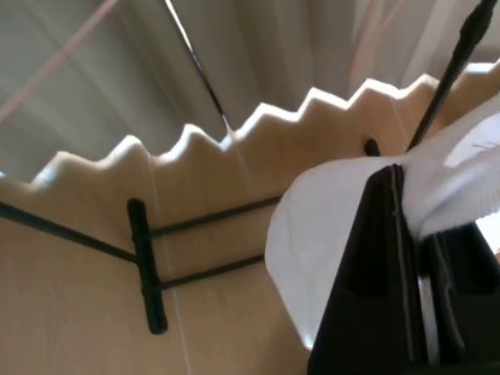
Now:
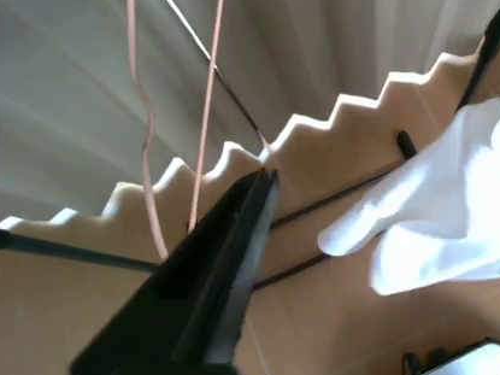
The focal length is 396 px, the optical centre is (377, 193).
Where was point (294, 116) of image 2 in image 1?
[262, 105]
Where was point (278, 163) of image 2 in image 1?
[240, 152]
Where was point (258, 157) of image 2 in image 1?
[219, 143]
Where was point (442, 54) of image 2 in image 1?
[423, 76]
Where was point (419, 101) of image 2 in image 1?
[393, 115]
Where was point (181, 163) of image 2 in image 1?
[135, 141]
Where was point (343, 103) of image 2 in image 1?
[314, 98]
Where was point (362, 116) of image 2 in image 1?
[331, 115]
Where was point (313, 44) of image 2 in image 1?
[292, 32]
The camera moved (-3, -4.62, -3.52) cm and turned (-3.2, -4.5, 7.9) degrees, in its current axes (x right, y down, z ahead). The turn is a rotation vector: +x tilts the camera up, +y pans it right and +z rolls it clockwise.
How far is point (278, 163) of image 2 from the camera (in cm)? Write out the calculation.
In image 1: (240, 152)
Lens distortion: small
Without the rotation = (240, 152) rotated by (3.2, 4.5, -7.9) degrees = (267, 148)
Disparity in y = 148 - 163 = -15 px
Pixels from centre = 148 - 193 = -45 px
Depth = (focal length * move down - pixels from centre * move ahead) / disparity = (396 * (-4.62) - (-45) * (-3.52)) / (-15) = (-1829.52 - 158.4) / (-15) = -1987.92 / (-15) = 132.5 cm
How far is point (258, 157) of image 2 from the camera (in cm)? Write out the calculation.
In image 1: (219, 143)
Lens distortion: small
Without the rotation = (219, 143) rotated by (3.2, 4.5, -7.9) degrees = (246, 142)
Disparity in y = 142 - 157 = -15 px
Pixels from centre = 142 - 193 = -51 px
Depth = (focal length * move down - pixels from centre * move ahead) / disparity = (396 * (-4.62) - (-51) * (-3.52)) / (-15) = (-1829.52 - 179.52) / (-15) = -2009.04 / (-15) = 133.9 cm
